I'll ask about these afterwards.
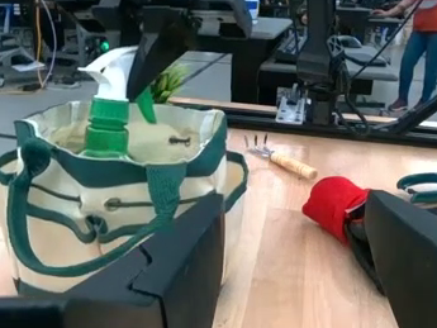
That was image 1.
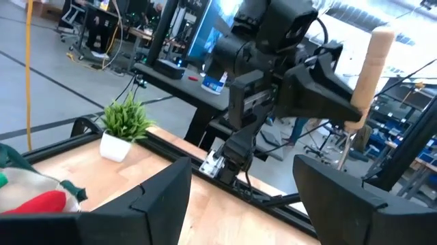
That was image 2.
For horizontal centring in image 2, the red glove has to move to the right.
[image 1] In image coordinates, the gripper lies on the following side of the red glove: left.
